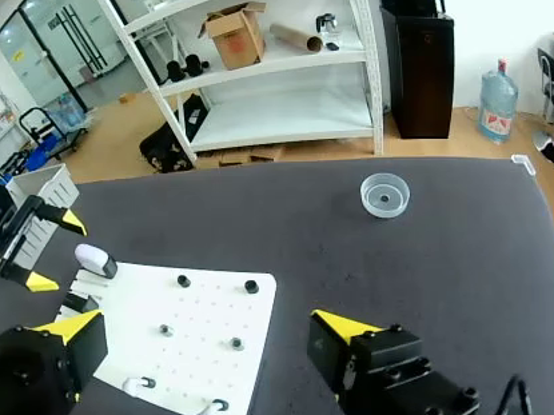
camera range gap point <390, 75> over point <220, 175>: 3.7ft
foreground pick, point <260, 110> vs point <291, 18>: point <291, 18>
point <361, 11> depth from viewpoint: 3.1ft
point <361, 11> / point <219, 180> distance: 3.4ft
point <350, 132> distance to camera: 4.7ft
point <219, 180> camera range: 1.4ft
